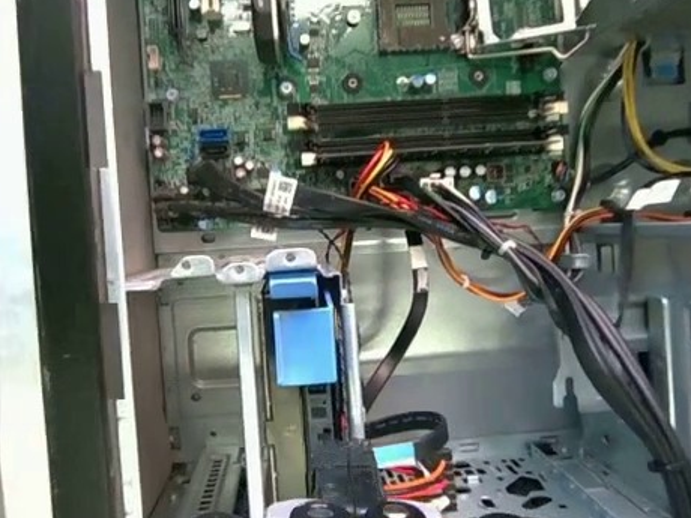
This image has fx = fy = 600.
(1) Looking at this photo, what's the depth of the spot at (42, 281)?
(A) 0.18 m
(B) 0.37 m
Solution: A
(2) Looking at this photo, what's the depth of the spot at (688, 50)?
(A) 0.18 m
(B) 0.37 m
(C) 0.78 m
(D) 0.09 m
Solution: B
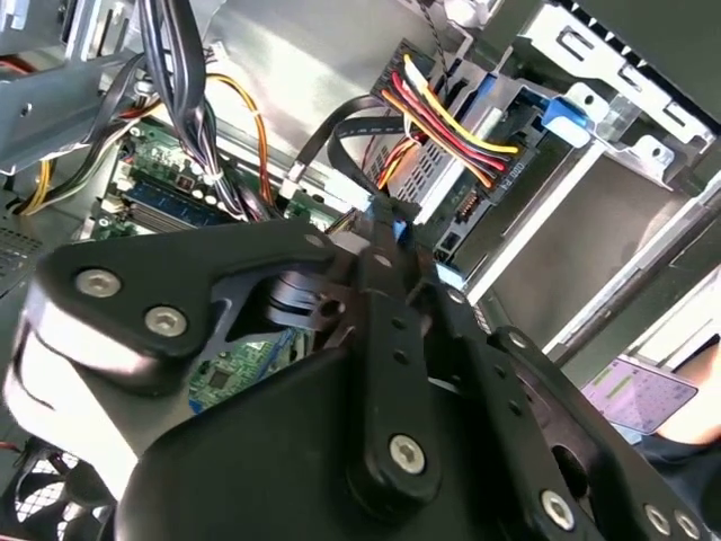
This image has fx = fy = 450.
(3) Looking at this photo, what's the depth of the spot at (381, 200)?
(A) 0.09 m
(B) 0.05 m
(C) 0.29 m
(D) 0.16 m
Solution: D
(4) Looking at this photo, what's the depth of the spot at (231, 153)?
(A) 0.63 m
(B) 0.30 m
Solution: B
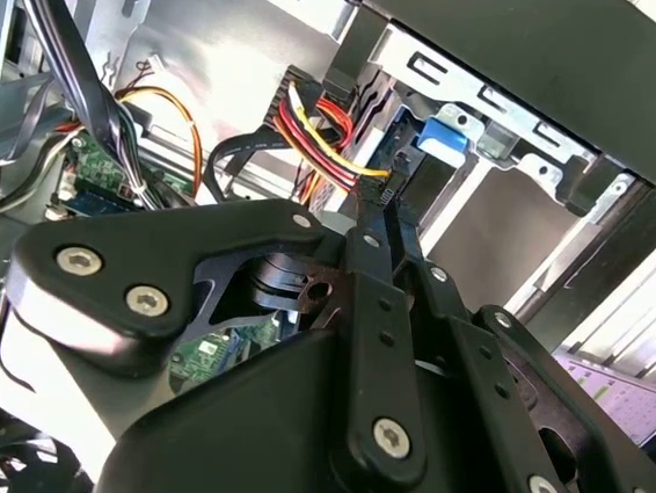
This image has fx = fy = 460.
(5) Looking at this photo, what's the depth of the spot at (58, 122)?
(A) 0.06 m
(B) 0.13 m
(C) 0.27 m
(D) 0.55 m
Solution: C
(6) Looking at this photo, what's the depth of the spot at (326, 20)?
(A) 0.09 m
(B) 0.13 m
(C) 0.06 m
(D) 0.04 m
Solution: B
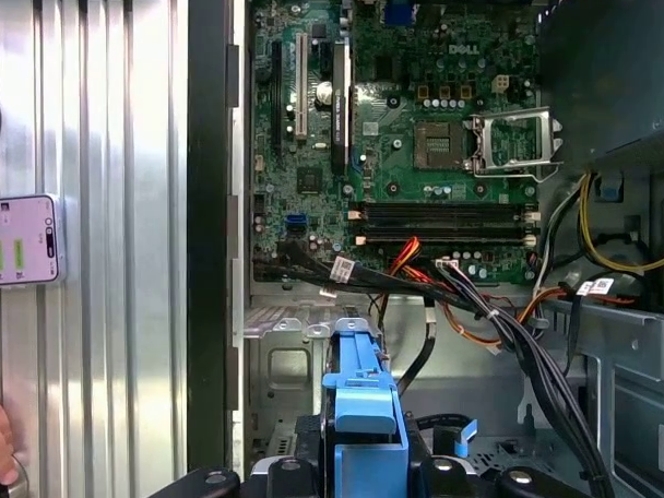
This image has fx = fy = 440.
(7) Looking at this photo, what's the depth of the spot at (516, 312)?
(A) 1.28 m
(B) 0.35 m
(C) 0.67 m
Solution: B
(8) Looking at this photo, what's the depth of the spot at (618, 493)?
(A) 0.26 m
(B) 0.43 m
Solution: A
